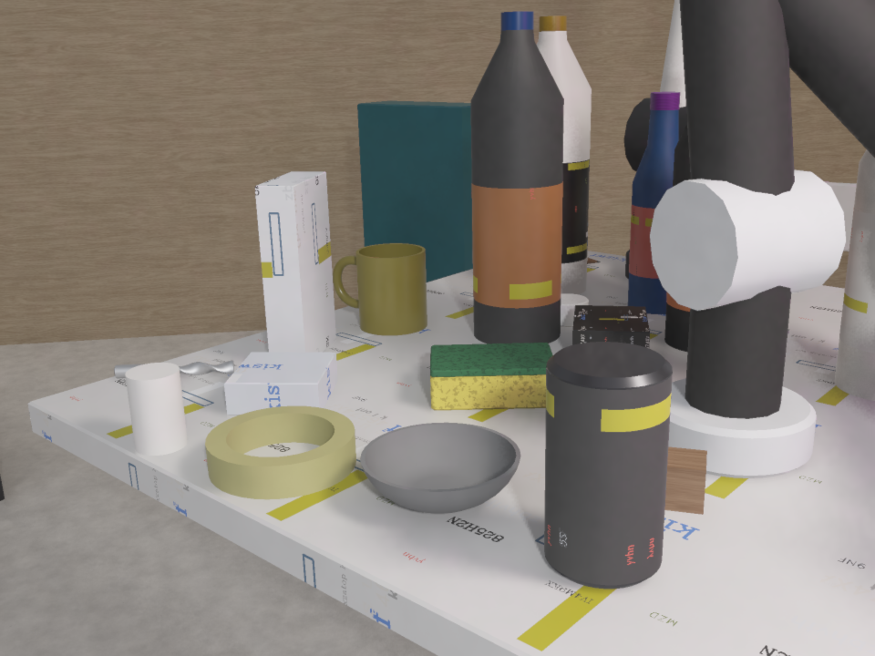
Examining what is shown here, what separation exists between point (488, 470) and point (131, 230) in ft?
11.72

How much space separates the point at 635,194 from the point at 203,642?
1.45m

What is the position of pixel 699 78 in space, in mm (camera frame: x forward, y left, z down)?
(585, -169, -161)

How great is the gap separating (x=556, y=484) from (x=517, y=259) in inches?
15.78

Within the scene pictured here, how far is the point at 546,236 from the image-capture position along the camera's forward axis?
2.823ft

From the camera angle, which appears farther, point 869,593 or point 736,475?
point 736,475

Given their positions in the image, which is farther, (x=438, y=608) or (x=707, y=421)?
(x=707, y=421)

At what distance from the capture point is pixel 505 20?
828 millimetres

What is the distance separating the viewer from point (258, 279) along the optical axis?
4.01 meters

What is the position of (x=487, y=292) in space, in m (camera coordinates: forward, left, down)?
(0.882, -0.048, -0.035)

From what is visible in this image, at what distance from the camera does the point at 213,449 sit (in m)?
0.62

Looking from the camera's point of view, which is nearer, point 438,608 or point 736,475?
point 438,608

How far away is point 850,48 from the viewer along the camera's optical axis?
0.57 meters

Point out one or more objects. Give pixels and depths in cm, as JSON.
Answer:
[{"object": "box", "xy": [296, 262], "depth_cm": 81.1}, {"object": "bowl", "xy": [440, 466], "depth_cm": 62.7}]

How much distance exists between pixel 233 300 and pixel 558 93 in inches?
131.58

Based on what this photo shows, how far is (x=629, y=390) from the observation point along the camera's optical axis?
453mm

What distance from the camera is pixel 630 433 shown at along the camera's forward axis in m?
0.46

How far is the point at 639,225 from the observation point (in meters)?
0.96
